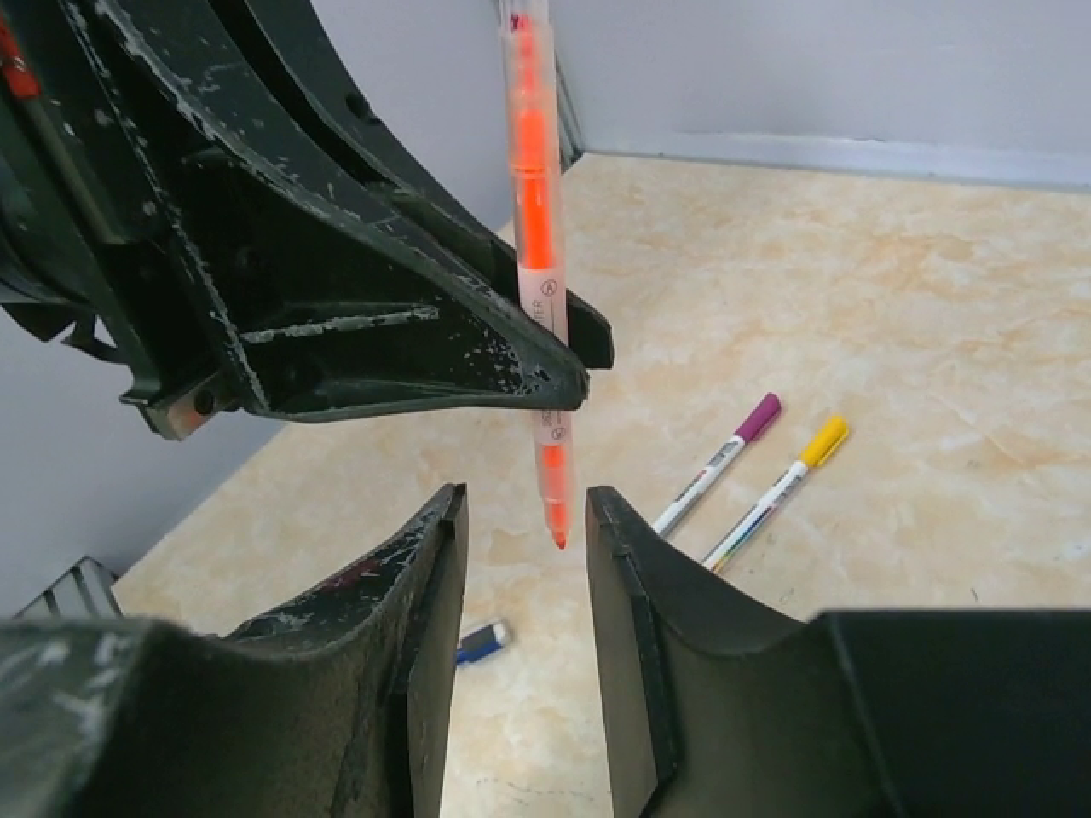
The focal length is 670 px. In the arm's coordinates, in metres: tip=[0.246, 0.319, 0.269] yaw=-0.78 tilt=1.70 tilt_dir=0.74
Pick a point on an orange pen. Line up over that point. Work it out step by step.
Orange pen: at (532, 126)
Where the gripper would land: below the image
Gap right in the image ≈ 0.026 m
Gap up in the image ≈ 0.027 m
Image right, in the arm's axes = (cos(yaw), sin(yaw)) = (cos(-0.78), sin(-0.78)) = (0.711, -0.703)
Image up, in the arm's axes = (-sin(yaw), cos(yaw)) = (0.703, 0.711)
Move = gap right × image right + gap up × image up = 0.026 × (0.711, -0.703) + 0.027 × (0.703, 0.711) = (0.037, 0.001) m
Target = tip + move = (0.246, 0.319) + (0.037, 0.001) = (0.283, 0.320) m
Distance to move = √(0.037² + 0.001²) = 0.037 m
Lined up before moving (within 0.02 m)? 0.037 ≥ 0.02, so no
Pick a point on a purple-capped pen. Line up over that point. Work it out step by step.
Purple-capped pen: at (767, 409)
Where the gripper would land: below the image
Gap right in the image ≈ 0.080 m
Gap up in the image ≈ 0.240 m
Image right, in the arm's axes = (cos(yaw), sin(yaw)) = (cos(-0.78), sin(-0.78)) = (0.711, -0.703)
Image up, in the arm's axes = (-sin(yaw), cos(yaw)) = (0.703, 0.711)
Move = gap right × image right + gap up × image up = 0.080 × (0.711, -0.703) + 0.240 × (0.703, 0.711) = (0.226, 0.114) m
Target = tip + move = (0.246, 0.319) + (0.226, 0.114) = (0.472, 0.433) m
Distance to move = √(0.226² + 0.114²) = 0.253 m
Lined up before moving (within 0.02 m)? 0.253 ≥ 0.02, so no
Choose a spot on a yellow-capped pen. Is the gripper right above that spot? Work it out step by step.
Yellow-capped pen: at (824, 443)
Where the gripper would land: below the image
Gap right in the image ≈ 0.105 m
Gap up in the image ≈ 0.201 m
Image right, in the arm's axes = (cos(yaw), sin(yaw)) = (cos(-0.78), sin(-0.78)) = (0.711, -0.703)
Image up, in the arm's axes = (-sin(yaw), cos(yaw)) = (0.703, 0.711)
Move = gap right × image right + gap up × image up = 0.105 × (0.711, -0.703) + 0.201 × (0.703, 0.711) = (0.216, 0.069) m
Target = tip + move = (0.246, 0.319) + (0.216, 0.069) = (0.462, 0.388) m
Distance to move = √(0.216² + 0.069²) = 0.227 m
Lined up (within 0.02 m)? 0.227 ≥ 0.02, so no
